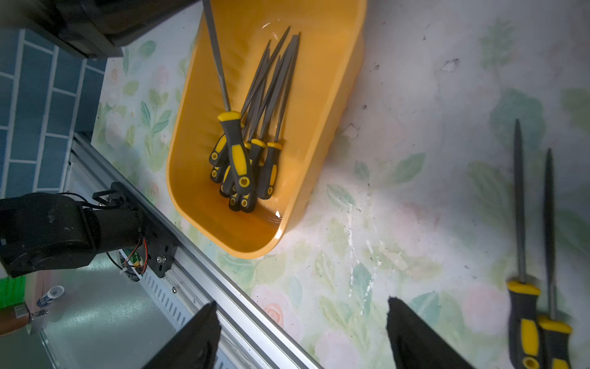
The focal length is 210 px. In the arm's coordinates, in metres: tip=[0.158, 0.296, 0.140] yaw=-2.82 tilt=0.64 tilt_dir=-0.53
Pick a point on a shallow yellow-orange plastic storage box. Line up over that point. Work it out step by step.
Shallow yellow-orange plastic storage box: pixel (328, 22)
Going straight down, the gripper lands at: (352, 242)
Error right in the picture ≈ -0.024 m
Error up in the picture ≈ 0.213 m
Picture right, in the arm's axes = (cos(yaw), sin(yaw)) = (cos(-2.82), sin(-2.82)) = (-0.949, -0.316)
Picture up, in the arm's axes = (-sin(yaw), cos(yaw)) = (0.316, -0.949)
Move = error right × picture right + error up × picture up = -0.024 × (-0.949, -0.316) + 0.213 × (0.316, -0.949) = (0.090, -0.195) m
New position = tip + move = (0.158, 0.296) + (0.090, -0.195) = (0.248, 0.101) m
Length of the move = √(0.090² + (-0.195)²) = 0.215 m
Lined up before moving (within 0.02 m)? 0.215 ≥ 0.02, so no
